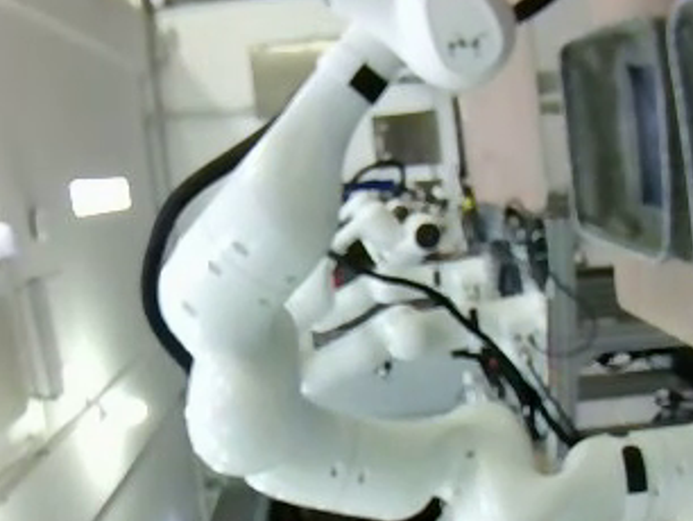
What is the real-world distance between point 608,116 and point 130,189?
4.65 meters

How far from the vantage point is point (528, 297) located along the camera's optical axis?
2022mm

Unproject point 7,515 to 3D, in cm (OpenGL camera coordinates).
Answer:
(-129.4, -95.1, -288.0)

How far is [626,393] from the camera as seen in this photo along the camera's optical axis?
7.380ft

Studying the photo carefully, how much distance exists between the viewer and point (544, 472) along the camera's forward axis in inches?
34.53

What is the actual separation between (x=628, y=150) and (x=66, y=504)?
321.3cm

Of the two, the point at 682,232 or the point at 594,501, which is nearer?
the point at 682,232

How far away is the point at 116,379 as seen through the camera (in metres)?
4.41

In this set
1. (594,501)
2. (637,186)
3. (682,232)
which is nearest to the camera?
(682,232)

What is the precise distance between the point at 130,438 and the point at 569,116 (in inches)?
157.77

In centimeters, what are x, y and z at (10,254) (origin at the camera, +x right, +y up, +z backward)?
(-138.9, 5.2, -326.2)

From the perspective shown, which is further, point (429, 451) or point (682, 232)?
point (429, 451)

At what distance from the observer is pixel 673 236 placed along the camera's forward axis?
67.1 cm

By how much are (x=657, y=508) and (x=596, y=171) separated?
1.283 feet

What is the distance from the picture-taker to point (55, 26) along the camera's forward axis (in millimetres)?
4220

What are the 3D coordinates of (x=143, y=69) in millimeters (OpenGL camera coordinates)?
(-1471, 1452, -5956)

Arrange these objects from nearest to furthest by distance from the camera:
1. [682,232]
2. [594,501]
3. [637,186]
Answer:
[682,232] < [594,501] < [637,186]

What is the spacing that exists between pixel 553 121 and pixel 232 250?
1.39 metres

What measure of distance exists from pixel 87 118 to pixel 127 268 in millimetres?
940

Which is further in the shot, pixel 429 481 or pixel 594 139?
pixel 594 139

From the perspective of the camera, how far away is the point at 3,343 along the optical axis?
122.37 inches

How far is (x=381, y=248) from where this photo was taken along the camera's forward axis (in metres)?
1.98

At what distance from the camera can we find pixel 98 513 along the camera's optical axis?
384.3 cm
